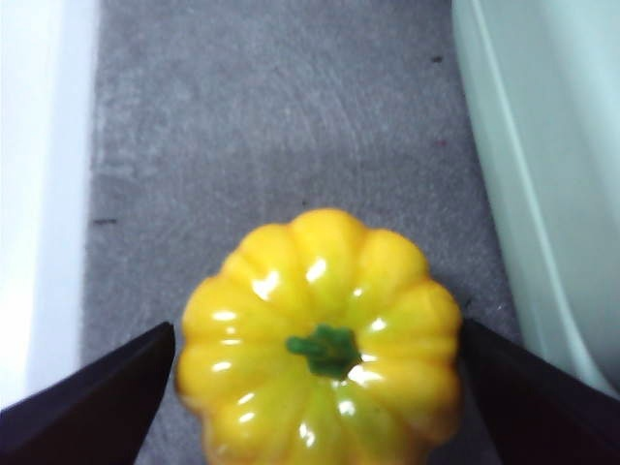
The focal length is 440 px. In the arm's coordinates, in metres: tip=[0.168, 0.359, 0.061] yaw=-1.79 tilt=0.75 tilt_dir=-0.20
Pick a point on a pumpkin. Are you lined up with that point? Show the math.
Pumpkin: pixel (320, 339)
Spot straight below the gripper: (321, 335)
Offset right in the picture ≈ 0.000 m
Offset up in the picture ≈ -0.004 m
Picture right, in the arm's axes = (cos(yaw), sin(yaw)) = (cos(-1.79), sin(-1.79)) = (-0.217, -0.976)
Picture up, in the arm's axes = (-sin(yaw), cos(yaw)) = (0.976, -0.217)
Move = offset right × picture right + offset up × picture up = 0.000 × (-0.217, -0.976) + (-0.004) × (0.976, -0.217) = (-0.004, 0.001) m
Target = tip + move = (0.168, 0.359) + (-0.004, 0.001) = (0.164, 0.360) m
Distance to move = √((-0.004)² + 0.001²) = 0.004 m
Lined up (within 0.02 m)? 0.004 < 0.02, so yes
